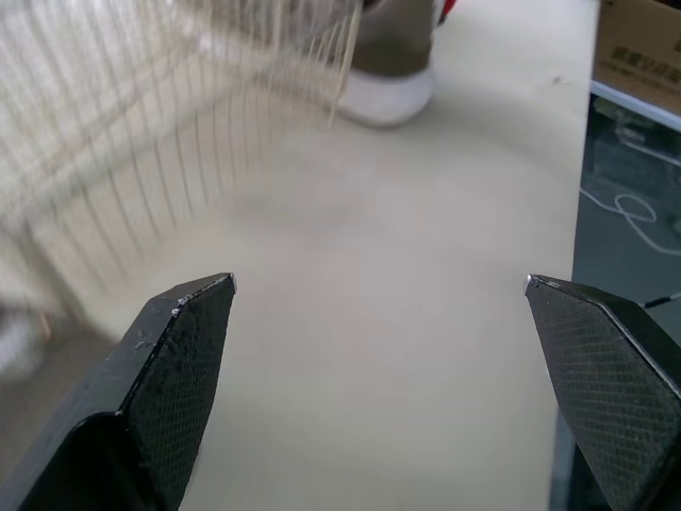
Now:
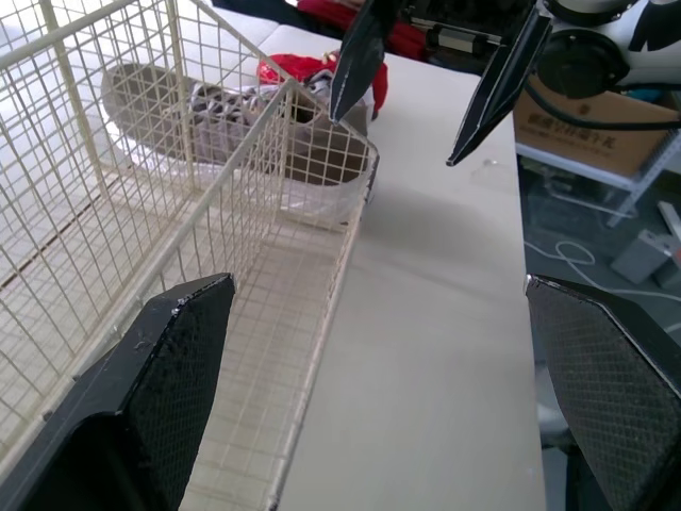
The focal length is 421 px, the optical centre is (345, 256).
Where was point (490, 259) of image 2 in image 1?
[543, 175]
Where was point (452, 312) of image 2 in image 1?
[496, 219]
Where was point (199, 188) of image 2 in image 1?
[258, 73]
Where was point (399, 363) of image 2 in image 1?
[437, 257]
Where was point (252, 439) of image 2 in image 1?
[291, 301]
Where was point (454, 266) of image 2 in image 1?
[505, 177]
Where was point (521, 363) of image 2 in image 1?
[559, 275]
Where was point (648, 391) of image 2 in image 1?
on the gripper
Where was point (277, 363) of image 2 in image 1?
[319, 241]
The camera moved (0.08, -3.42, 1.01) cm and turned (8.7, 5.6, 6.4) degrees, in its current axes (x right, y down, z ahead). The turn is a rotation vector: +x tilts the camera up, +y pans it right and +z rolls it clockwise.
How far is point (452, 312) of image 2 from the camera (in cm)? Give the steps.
In image 1: (496, 219)
Lens distortion: small
Without the rotation = (496, 219) rotated by (-8.7, -5.6, -6.4) degrees = (449, 269)
Parallax in y = 269 - 312 = -43 px
Pixels from centre = 269 - 256 = 13 px
Depth = (focal length · move down - pixels from centre · move ahead) / parallax = (421 · (-3.42) - 13 · 1.01) / (-43) = (-1439.82 - 13.13) / (-43) = -1452.95 / (-43) = 33.8 cm
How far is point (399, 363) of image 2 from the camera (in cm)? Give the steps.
In image 1: (437, 257)
Lens distortion: small
Without the rotation = (437, 257) rotated by (-8.7, -5.6, -6.4) degrees = (398, 313)
Parallax in y = 313 - 363 = -50 px
Pixels from centre = 313 - 256 = 57 px
Depth = (focal length · move down - pixels from centre · move ahead) / parallax = (421 · (-3.42) - 57 · 1.01) / (-50) = (-1439.82 - 57.57) / (-50) = -1497.39 / (-50) = 29.9 cm
